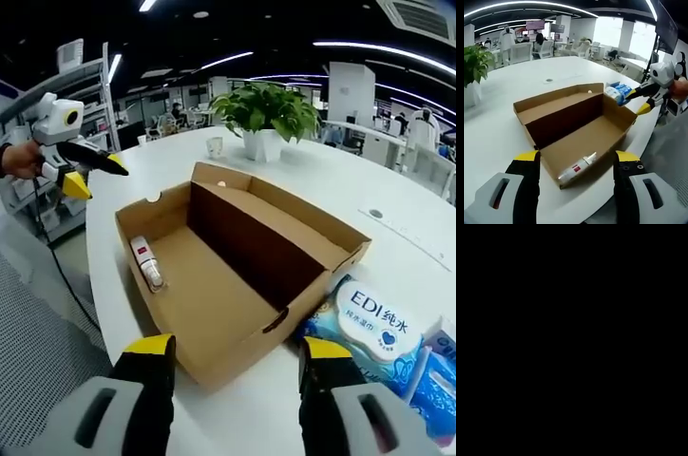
> I want the depth gap: how far behind the red label at column 578, row 167 is the wipes at column 616, row 91?
224 mm
> In terms of depth, which comes first from the camera: the spot at pixel column 563, row 193 or the brown shoe box at column 604, row 130?
the spot at pixel column 563, row 193
> Does the camera see the spot at pixel column 641, row 112 from a shorter distance than the spot at pixel column 530, row 164? (Y/N)
N
> What's the depth of the spot at pixel column 499, row 164 in this frame?
200 mm
> I'd like to know how much farther the spot at pixel column 648, row 135 is than the spot at pixel column 564, row 111 from where the camera is.
63 mm
> What's the depth of the spot at pixel column 492, row 101 in this frame?
387 mm
> Any idea how far the red label at column 578, row 167 is from the brown shoe box at column 604, row 130?
173 mm
